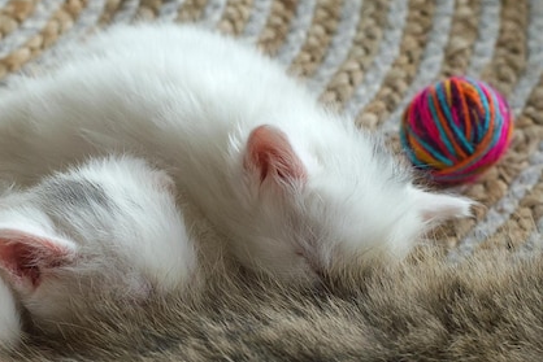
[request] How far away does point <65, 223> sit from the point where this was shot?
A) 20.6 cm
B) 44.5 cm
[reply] B) 44.5 cm
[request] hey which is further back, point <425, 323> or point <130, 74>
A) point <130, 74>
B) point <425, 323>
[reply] A) point <130, 74>
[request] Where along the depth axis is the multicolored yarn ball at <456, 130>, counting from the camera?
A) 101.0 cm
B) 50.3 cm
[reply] B) 50.3 cm
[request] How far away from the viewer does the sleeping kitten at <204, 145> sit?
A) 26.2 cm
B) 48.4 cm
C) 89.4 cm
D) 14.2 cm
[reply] B) 48.4 cm
